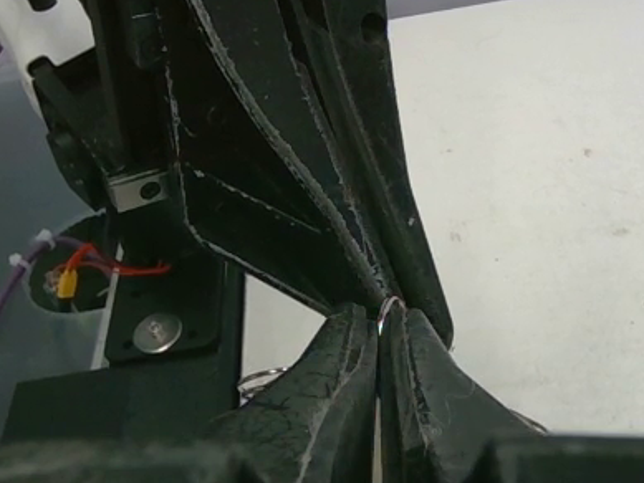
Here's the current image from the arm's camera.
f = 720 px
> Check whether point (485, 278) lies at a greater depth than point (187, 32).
Yes.
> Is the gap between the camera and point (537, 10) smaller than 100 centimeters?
Yes.
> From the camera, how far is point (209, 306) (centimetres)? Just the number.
45.3
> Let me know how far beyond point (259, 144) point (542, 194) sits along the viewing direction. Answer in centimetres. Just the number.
28.8
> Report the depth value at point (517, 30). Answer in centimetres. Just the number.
61.7
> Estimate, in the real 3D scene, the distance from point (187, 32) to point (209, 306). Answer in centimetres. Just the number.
30.0
